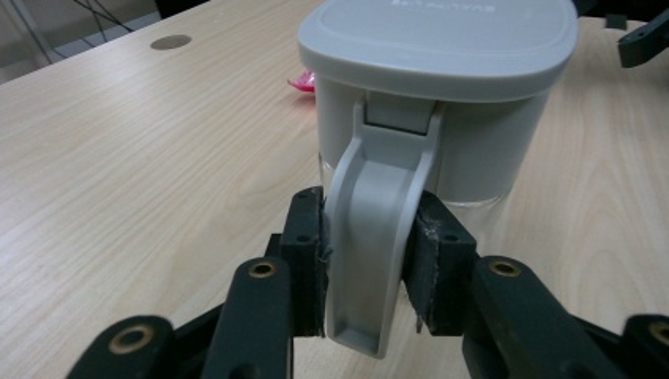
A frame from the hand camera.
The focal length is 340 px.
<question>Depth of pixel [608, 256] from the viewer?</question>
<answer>17.5 centimetres</answer>
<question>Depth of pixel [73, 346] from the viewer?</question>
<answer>14.9 centimetres</answer>
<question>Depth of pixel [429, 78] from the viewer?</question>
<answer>7.4 centimetres</answer>
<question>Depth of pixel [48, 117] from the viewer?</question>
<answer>29.5 centimetres</answer>
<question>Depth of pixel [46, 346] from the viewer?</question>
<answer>15.0 centimetres</answer>
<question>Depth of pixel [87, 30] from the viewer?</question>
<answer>138.1 centimetres</answer>
